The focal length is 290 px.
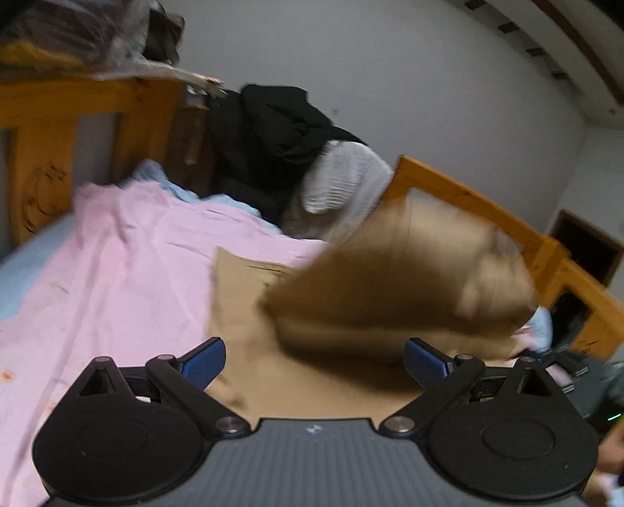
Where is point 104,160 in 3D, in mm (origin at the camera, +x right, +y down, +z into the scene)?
(-374, -194, 382)

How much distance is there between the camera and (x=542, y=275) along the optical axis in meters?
0.620

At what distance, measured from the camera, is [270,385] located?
0.240 metres

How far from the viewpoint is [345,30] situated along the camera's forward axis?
1526 millimetres

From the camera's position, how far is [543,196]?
209.9cm

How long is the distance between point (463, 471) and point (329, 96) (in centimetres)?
215.1

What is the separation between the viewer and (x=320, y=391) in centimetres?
25.7

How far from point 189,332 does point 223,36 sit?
223.1 centimetres

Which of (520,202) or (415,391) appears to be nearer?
(415,391)

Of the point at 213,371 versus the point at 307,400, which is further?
the point at 307,400

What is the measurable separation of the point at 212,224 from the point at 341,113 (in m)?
1.794

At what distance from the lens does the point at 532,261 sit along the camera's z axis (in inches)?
25.26

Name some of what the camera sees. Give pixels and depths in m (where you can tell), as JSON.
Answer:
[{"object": "white ribbed cloth", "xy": [343, 175], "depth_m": 0.897}, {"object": "light blue sheet", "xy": [23, 265]}, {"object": "pink bedsheet", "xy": [116, 265], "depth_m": 0.271}, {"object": "white wall", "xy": [429, 97], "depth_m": 1.767}]

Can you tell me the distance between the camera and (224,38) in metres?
1.513

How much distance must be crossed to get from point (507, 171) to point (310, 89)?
1781mm

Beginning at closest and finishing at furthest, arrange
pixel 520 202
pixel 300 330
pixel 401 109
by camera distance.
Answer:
pixel 300 330, pixel 401 109, pixel 520 202

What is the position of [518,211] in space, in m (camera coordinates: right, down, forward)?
(1.900, -0.551, 2.183)

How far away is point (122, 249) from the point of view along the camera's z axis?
29.2 centimetres
